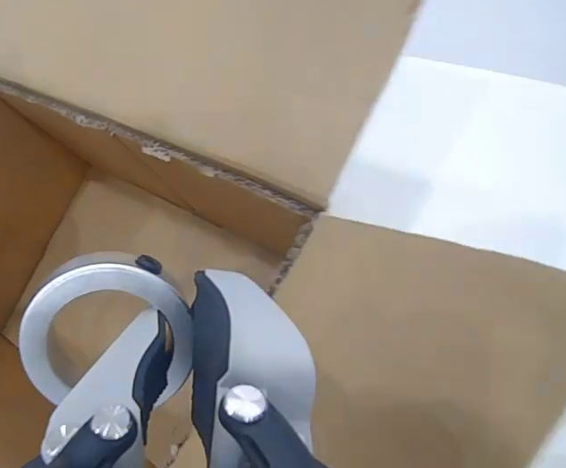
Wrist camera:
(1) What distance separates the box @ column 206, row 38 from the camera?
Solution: ~9.2 inches
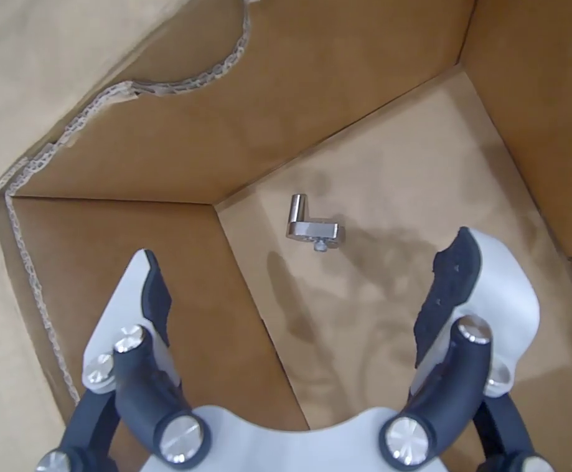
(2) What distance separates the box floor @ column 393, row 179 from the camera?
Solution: ~8.1 inches
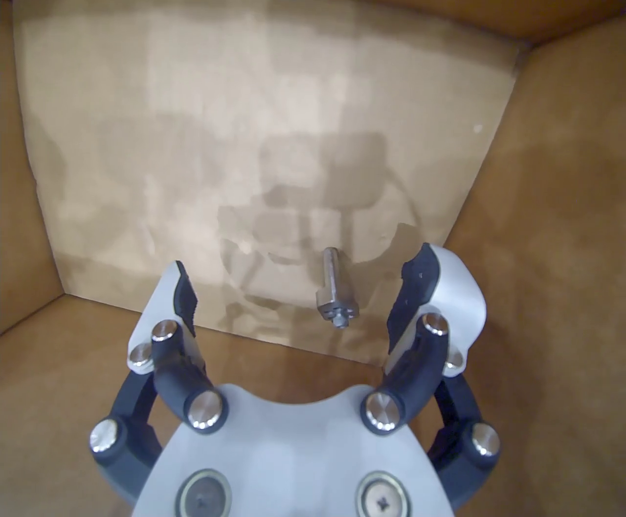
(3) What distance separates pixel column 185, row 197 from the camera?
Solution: ~5.8 inches
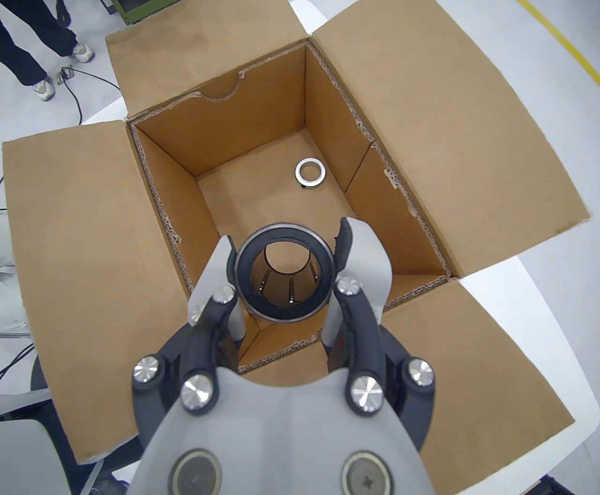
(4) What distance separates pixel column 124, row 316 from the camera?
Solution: ~7.4 inches
